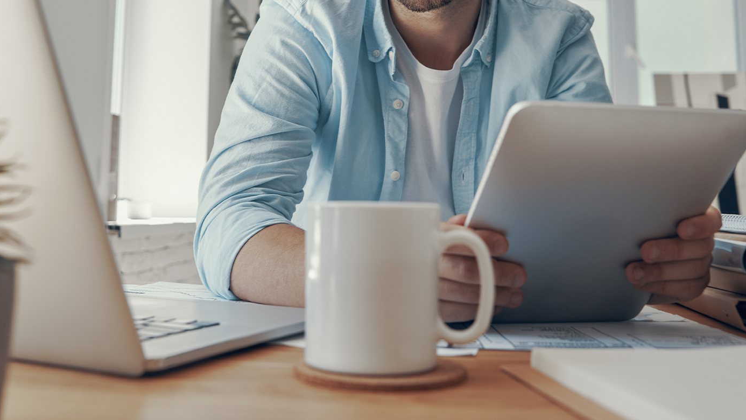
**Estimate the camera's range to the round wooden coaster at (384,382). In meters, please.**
The round wooden coaster at (384,382) has a depth from the camera of 0.406 meters.

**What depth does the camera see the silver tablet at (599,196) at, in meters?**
The z-distance from the camera to the silver tablet at (599,196) is 0.555 meters.

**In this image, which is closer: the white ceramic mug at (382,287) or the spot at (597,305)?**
Comparing the white ceramic mug at (382,287) with the spot at (597,305), the nearer to the camera is the white ceramic mug at (382,287).

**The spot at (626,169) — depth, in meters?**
From the viewpoint of this photo, the spot at (626,169) is 0.541 meters away.

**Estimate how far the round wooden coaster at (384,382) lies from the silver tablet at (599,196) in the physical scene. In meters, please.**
The silver tablet at (599,196) and the round wooden coaster at (384,382) sit about 0.255 meters from each other.

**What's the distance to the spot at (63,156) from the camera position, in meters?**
The distance from the camera to the spot at (63,156) is 0.366 meters.

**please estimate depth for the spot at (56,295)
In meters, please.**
The camera sees the spot at (56,295) at a depth of 0.391 meters.

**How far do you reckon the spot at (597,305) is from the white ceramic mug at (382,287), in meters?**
The 3D distance between the spot at (597,305) and the white ceramic mug at (382,287) comes to 0.331 meters.

